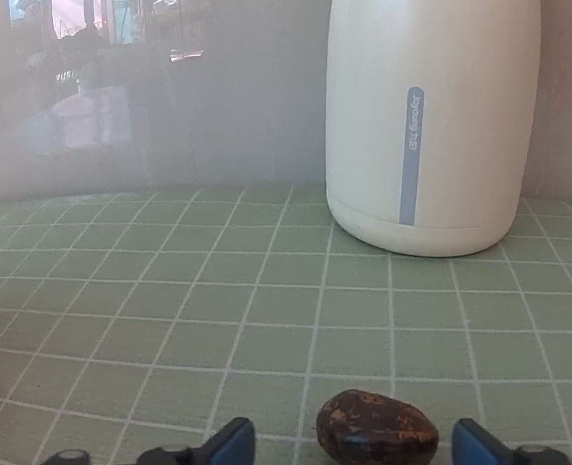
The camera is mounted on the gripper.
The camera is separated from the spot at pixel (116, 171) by 0.437 m.
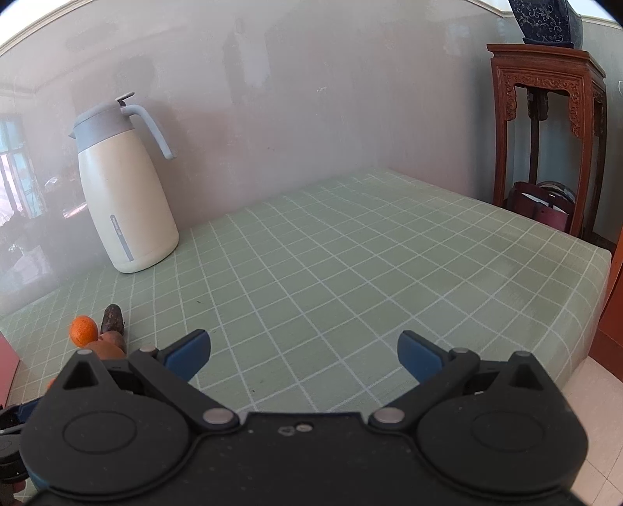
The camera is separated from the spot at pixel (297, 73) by 0.491 m.
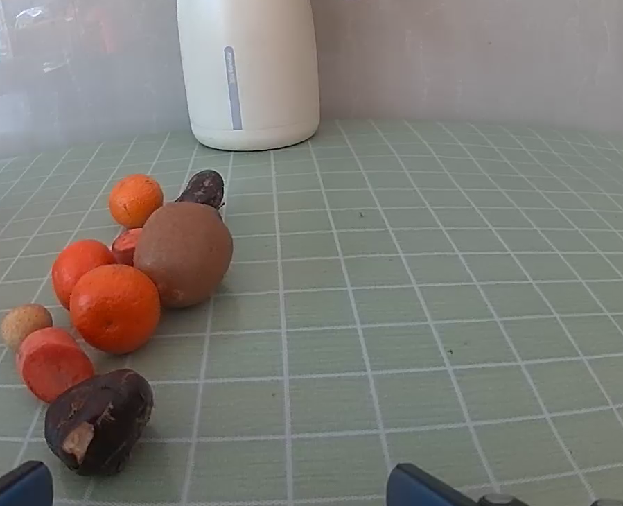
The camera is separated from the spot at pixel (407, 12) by 0.541 m.
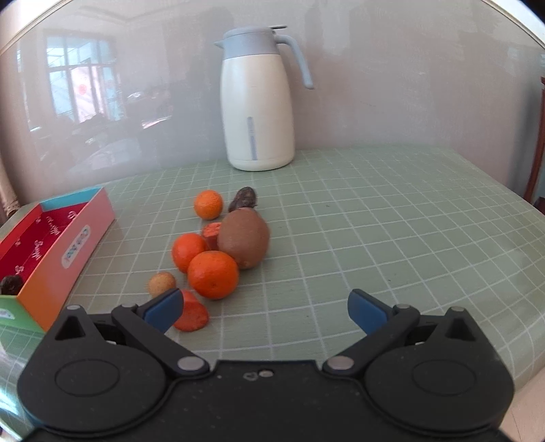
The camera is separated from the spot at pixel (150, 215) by 0.356 m.
